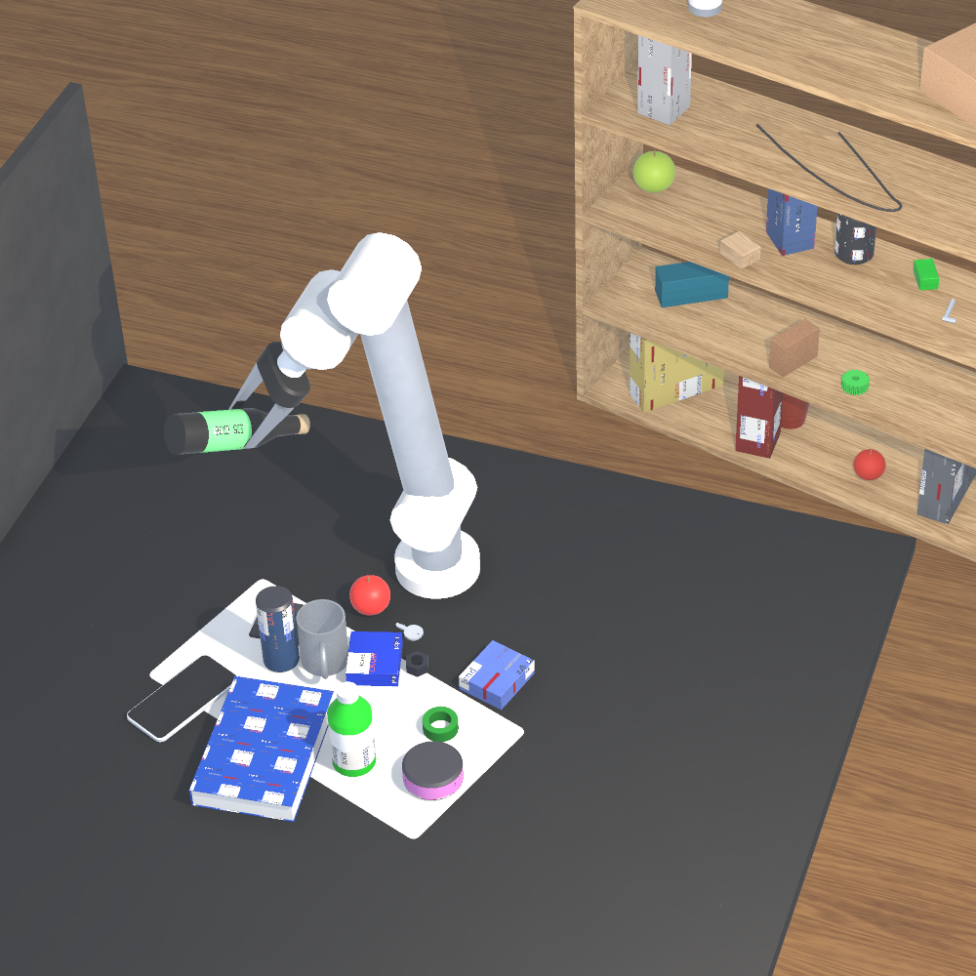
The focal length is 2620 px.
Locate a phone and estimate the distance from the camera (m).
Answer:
(182, 698), 3.778 m

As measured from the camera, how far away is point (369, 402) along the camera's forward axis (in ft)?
17.186

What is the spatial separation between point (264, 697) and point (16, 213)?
2.633ft

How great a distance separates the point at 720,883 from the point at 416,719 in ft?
1.685

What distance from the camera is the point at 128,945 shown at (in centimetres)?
347.4

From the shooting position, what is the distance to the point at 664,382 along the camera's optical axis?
5139 millimetres

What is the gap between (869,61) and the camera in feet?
14.578

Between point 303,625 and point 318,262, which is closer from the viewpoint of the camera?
point 303,625

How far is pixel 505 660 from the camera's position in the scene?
3786 mm

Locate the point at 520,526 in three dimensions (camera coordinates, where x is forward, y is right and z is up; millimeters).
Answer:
(4026, 50, -59)

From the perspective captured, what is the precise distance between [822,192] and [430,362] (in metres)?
1.068

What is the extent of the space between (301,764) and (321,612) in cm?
26.5

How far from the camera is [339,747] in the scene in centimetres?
363.5

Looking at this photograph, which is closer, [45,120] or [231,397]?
[45,120]

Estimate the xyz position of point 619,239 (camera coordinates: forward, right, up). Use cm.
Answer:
(508.2, 25.5, 48.2)

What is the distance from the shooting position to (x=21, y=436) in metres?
4.025

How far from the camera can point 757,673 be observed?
379.1cm

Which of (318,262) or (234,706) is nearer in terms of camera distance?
(234,706)

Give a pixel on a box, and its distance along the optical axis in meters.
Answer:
(496, 674), 3.765 meters
